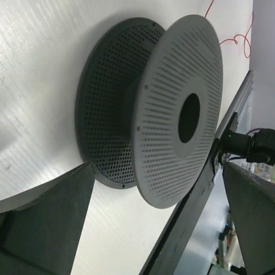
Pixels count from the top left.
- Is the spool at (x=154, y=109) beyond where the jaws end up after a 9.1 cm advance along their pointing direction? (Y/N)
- N
